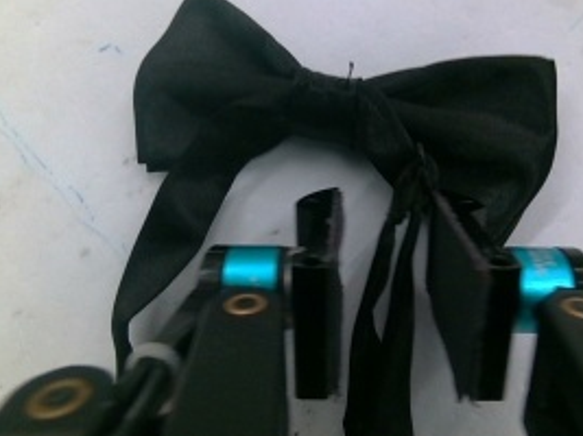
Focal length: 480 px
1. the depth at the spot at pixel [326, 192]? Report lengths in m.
In camera coordinates, the spot at pixel [326, 192] has a depth of 0.108 m.
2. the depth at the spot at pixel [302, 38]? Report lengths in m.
In camera coordinates, the spot at pixel [302, 38] has a depth of 0.130 m.
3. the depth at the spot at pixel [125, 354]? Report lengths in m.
In camera coordinates, the spot at pixel [125, 354] has a depth of 0.113 m.
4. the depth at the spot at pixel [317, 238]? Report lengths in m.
In camera coordinates, the spot at pixel [317, 238] has a depth of 0.082 m.
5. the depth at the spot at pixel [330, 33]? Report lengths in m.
In camera coordinates, the spot at pixel [330, 33] has a depth of 0.129 m.
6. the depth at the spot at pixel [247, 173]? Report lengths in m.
In camera coordinates, the spot at pixel [247, 173] has a depth of 0.124 m.
